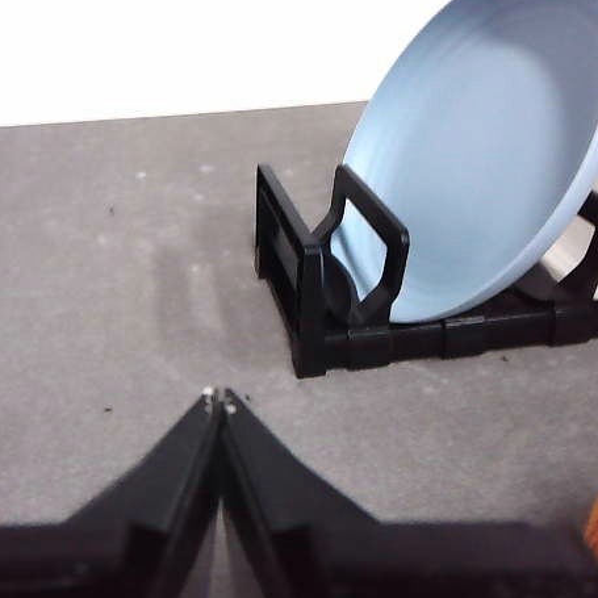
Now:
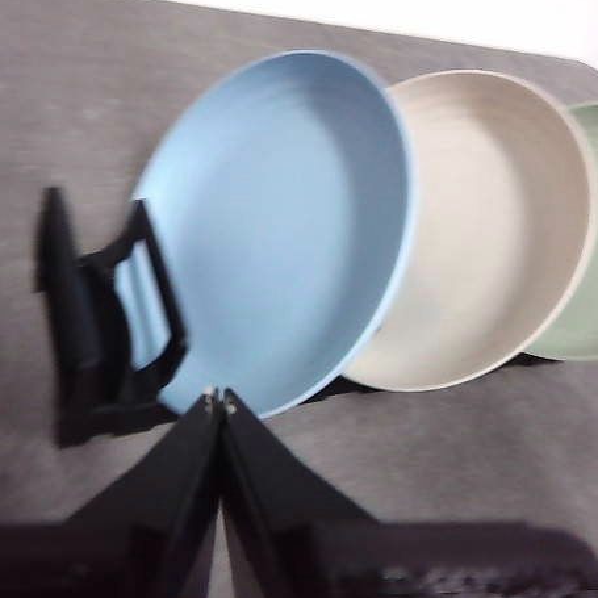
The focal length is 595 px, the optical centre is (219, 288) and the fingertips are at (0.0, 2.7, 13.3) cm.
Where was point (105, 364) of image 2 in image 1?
[330, 312]
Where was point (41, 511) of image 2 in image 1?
[286, 422]
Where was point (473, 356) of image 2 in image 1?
out of view
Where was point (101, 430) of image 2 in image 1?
[336, 365]
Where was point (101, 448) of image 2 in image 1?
[338, 379]
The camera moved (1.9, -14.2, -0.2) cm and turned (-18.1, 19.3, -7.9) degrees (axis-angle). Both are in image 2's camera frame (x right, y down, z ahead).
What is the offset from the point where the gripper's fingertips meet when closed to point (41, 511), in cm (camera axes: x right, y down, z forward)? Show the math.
Match in image 1: (286, 422)
Lens distortion: small
Without the rotation = (286, 422) rotated by (18.1, -19.3, 7.9) degrees = (76, 225)
Shift in y = 225 - 511 = -286 px
Pixels from centre = 225 - 288 = -63 px
Depth = (focal length * move down - pixels from centre * move ahead) / shift = (595 * (-14.2) - (-63) * (-0.2)) / (-286) = (-8449 - 12.6) / (-286) = -8461.6 / (-286) = 29.6 cm
Right of the camera = (x - centre x) * depth / focal length = (41 - 219) * 29.6 / 595 = -8.9 cm
Down from the camera = (y - centre y) * depth / focal length = (511 - 288) * 29.6 / 595 = 11.1 cm
From the fingertips = (right, down, depth) - fingertips = (-8.9, 11.1, 29.6) - (0.0, 2.7, 13.3) = (-8.9, 8.4, 16.3) cm
Would closing now pinch that exact spot? no
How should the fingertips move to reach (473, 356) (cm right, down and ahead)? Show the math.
Match in image 1: out of view, so can't triangulate
Estimated depth ~ 32.6 cm
Right of the camera = (x - centre x) * depth / focal length = (473 - 219) * 32.6 / 595 = 13.9 cm
Down from the camera = (y - centre y) * depth / focal length = (356 - 288) * 32.6 / 595 = 3.7 cm
From the fingertips = (right, down, depth) - fingertips = (13.9, 3.7, 32.6) - (0.0, 2.7, 13.3) = (13.9, 1.0, 19.3) cm
Would closing now pinch that exact spot? no
